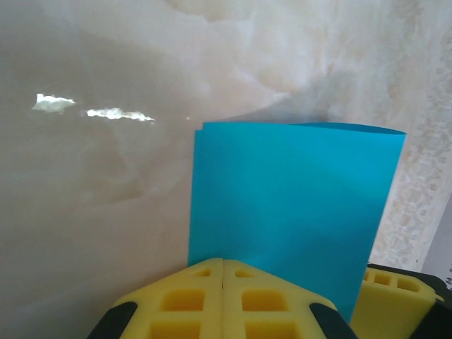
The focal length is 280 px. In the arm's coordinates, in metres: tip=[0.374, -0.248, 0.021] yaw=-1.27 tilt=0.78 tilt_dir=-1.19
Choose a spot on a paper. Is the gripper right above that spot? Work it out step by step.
Paper: at (289, 197)
Spot straight below the gripper: (215, 267)
Error right in the picture ≈ 0.019 m
Error up in the picture ≈ 0.025 m
Picture right, in the arm's axes = (cos(yaw), sin(yaw)) = (cos(-1.27), sin(-1.27)) = (0.296, -0.955)
Picture up, in the arm's axes = (-sin(yaw), cos(yaw)) = (0.955, 0.296)
Move = error right × picture right + error up × picture up = 0.019 × (0.296, -0.955) + 0.025 × (0.955, 0.296) = (0.029, -0.011) m
Target = tip + move = (0.374, -0.248) + (0.029, -0.011) = (0.403, -0.259) m
Distance to move = √(0.029² + (-0.011)²) = 0.031 m
Lined up (within 0.02 m)? 0.031 ≥ 0.02, so no
